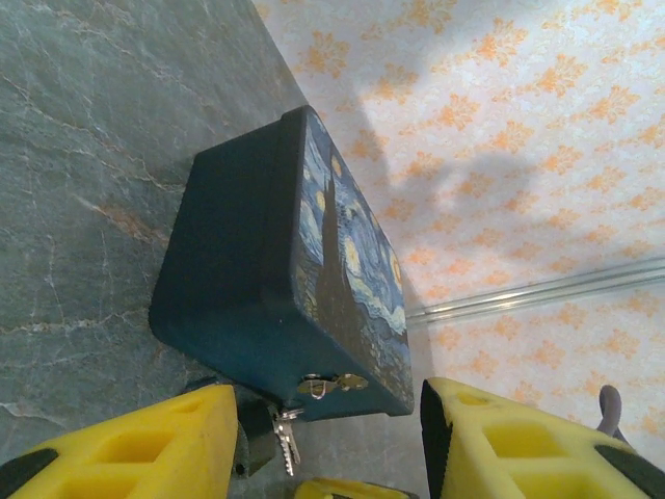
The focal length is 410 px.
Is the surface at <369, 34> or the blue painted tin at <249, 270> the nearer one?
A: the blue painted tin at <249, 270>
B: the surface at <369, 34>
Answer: A
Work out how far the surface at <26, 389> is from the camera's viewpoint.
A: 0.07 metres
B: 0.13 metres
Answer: B
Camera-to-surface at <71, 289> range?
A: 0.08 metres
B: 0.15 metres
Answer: B
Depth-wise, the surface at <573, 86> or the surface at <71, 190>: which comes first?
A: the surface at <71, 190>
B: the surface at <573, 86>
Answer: A
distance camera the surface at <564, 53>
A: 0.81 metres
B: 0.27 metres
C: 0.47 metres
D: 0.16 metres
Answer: C
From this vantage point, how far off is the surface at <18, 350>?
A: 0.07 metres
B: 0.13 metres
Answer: B
